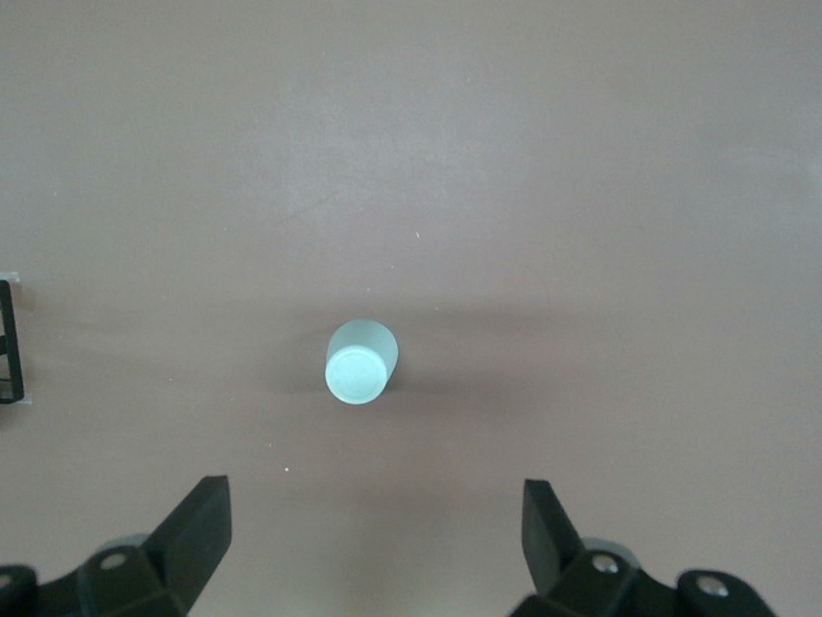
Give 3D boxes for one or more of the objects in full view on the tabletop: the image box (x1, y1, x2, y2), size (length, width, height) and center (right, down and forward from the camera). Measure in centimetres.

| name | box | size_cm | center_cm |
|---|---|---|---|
| light blue plastic cup | [325, 319, 398, 405] | [6.6, 6.4, 8.8] | [-5.0, 4.5, 49.2] |

